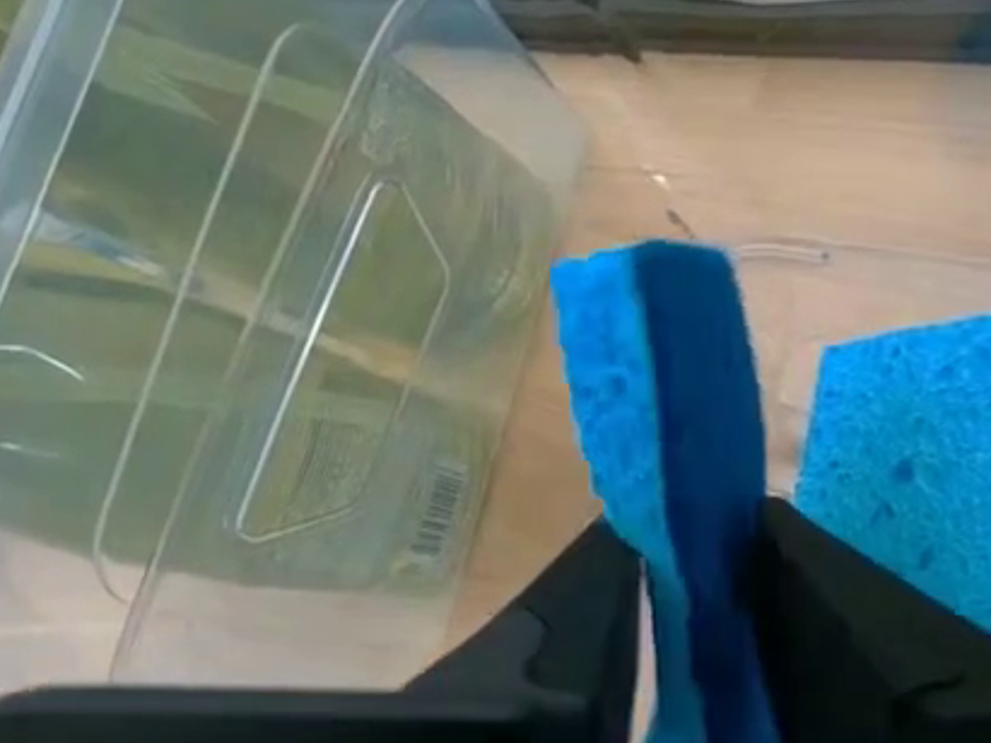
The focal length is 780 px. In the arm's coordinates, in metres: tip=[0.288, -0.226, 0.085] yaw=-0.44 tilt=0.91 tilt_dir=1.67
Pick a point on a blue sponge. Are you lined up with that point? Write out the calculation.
Blue sponge: pixel (963, 408)
Where the gripper would land if it went straight down: (685, 529)
Offset right in the image ~ 0.032 m
Offset up in the image ~ 0.025 m
Image right, in the arm's axes = (cos(yaw), sin(yaw)) = (cos(-0.44), sin(-0.44)) = (0.905, -0.426)
Image up, in the arm's axes = (-sin(yaw), cos(yaw)) = (0.426, 0.905)
Move = offset right * image right + offset up * image up = 0.032 * (0.905, -0.426) + 0.025 * (0.426, 0.905) = (0.040, 0.009) m
Goal = tip + move = (0.288, -0.226) + (0.040, 0.009) = (0.328, -0.217) m
Distance to move = sqrt(0.040**2 + 0.009**2) = 0.041 m
Lined up (within 0.02 m)? 0.041 >= 0.02, so no
